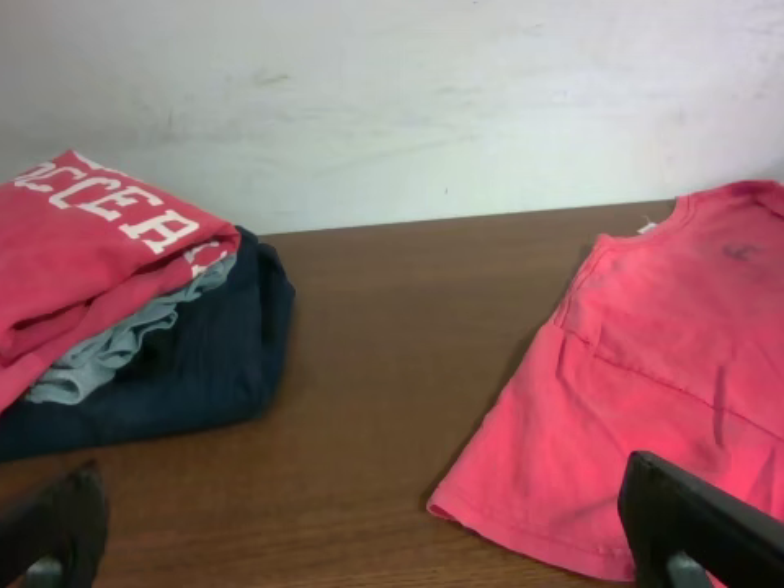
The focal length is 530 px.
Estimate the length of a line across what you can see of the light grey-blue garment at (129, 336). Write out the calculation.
Actual span ≈ 17.8 cm
Opposite edges: (38, 401), (232, 264)
Apparent span = √((232 - 38)² + (401 - 264)²) = 237 px
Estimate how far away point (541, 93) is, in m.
0.572
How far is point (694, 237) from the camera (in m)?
0.546
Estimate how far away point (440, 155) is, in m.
0.598
